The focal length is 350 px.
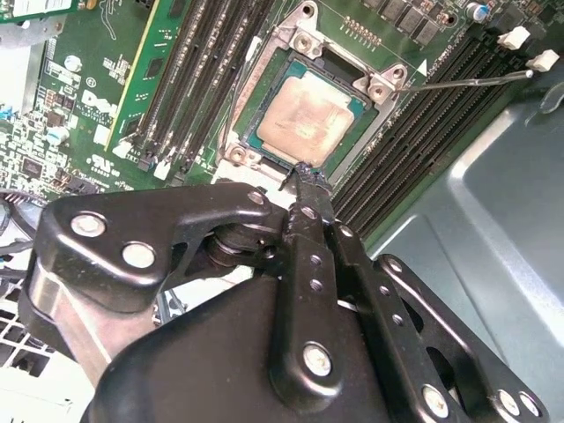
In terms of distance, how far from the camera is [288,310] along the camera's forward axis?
0.07m

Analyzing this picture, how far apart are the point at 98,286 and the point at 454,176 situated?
20.2cm

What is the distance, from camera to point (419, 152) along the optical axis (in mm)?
202

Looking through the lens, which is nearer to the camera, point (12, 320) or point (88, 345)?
point (88, 345)

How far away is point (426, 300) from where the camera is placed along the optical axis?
0.11 metres

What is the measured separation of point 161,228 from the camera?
0.08 metres

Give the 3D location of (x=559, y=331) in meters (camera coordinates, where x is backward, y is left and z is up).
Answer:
(-0.124, -0.100, -0.044)

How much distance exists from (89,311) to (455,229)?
180mm

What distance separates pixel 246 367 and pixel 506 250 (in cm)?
14.6

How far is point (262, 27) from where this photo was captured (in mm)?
170

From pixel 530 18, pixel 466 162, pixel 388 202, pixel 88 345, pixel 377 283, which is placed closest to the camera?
pixel 88 345

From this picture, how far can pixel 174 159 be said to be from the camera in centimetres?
20.2

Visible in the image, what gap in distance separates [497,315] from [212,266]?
0.12 metres

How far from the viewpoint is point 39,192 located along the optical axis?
0.23m

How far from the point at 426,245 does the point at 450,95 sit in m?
0.08

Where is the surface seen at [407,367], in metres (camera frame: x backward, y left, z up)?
(-0.070, -0.026, -0.032)

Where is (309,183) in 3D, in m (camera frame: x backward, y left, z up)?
(-0.151, -0.013, 0.011)

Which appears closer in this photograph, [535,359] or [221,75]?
[535,359]

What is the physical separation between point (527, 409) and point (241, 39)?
178 millimetres

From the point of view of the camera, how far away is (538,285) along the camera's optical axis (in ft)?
0.45

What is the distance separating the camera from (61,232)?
64 millimetres

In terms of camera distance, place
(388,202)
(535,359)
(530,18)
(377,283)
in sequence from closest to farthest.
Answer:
1. (377,283)
2. (535,359)
3. (530,18)
4. (388,202)

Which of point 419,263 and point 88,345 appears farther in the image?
point 419,263
